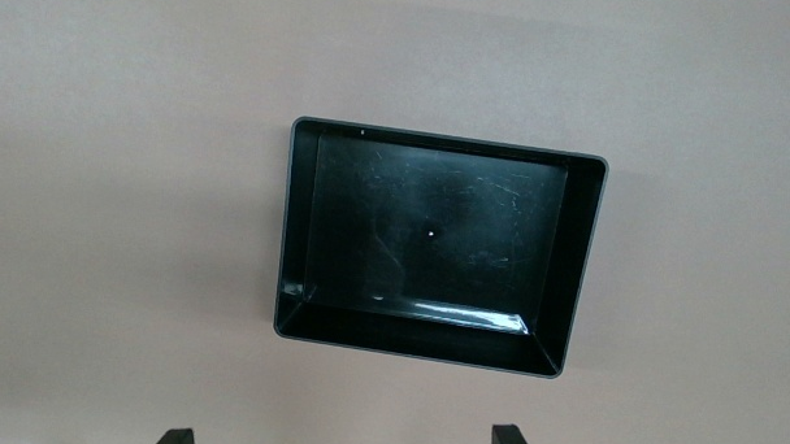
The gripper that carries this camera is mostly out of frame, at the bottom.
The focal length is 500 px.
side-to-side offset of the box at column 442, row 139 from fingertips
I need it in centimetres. Right by 8.4 centimetres.
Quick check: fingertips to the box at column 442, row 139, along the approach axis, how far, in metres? 0.389 metres.
